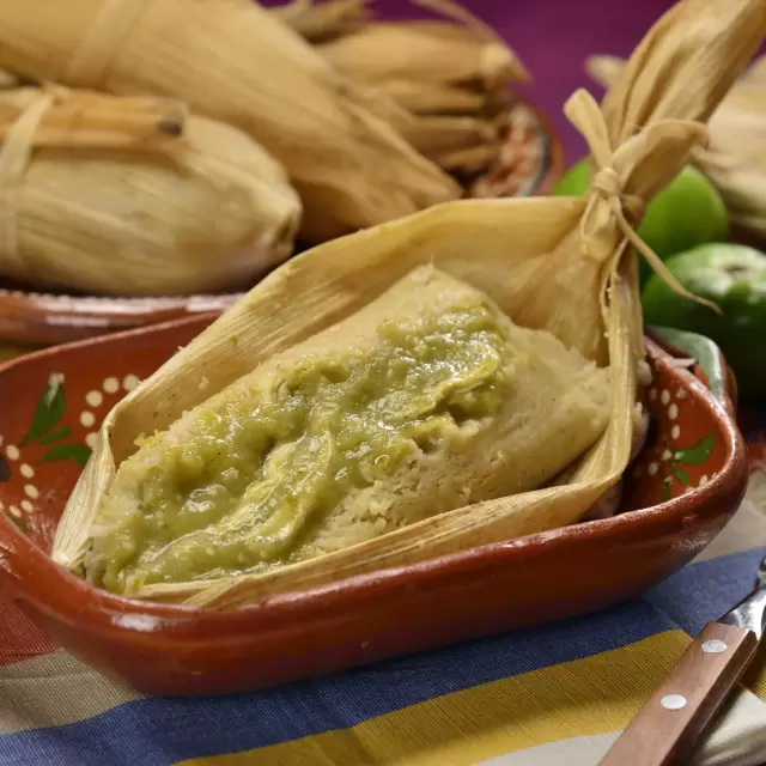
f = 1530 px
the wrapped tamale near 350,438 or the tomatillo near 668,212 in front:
wrapped tamale
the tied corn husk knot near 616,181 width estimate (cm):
2.9
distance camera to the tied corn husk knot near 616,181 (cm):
36.3
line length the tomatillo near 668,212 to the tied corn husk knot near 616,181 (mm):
85
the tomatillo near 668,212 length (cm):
5.1
